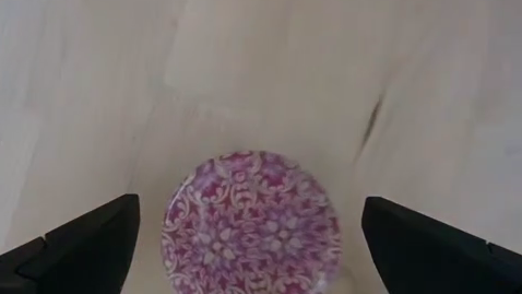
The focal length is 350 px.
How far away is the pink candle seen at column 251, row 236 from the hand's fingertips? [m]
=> About 0.009 m.
